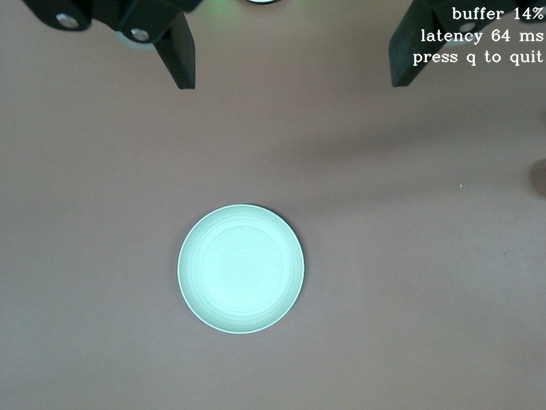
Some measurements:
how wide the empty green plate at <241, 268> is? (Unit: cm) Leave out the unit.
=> 22.5
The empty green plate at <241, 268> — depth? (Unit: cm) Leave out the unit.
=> 59.6
